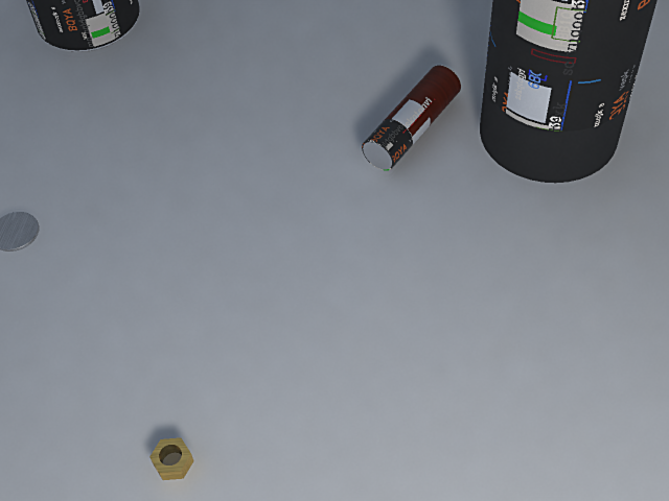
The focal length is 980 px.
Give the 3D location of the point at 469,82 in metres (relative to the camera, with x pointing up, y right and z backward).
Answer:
(0.098, 0.079, -0.577)

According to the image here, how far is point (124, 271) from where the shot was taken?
506 millimetres

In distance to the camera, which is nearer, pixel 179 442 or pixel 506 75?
pixel 179 442

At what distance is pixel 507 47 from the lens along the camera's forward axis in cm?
47.6

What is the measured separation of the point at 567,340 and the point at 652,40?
8.78 inches

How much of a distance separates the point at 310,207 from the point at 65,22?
0.196m

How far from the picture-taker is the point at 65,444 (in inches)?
17.66

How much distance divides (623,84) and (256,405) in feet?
0.775

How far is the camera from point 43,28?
59.8cm

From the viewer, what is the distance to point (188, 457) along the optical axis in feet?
1.420

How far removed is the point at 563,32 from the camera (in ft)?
1.467

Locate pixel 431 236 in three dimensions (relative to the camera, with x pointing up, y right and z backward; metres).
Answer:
(0.007, 0.050, -0.511)

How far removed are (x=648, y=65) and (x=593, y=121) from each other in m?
0.111

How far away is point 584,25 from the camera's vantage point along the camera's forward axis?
442 mm

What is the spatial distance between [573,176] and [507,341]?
10.9 cm

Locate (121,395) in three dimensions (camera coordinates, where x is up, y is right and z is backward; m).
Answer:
(-0.068, -0.101, -0.462)

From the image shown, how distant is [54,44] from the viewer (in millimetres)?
604

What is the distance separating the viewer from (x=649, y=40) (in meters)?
0.591

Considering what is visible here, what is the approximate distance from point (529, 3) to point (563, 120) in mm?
70
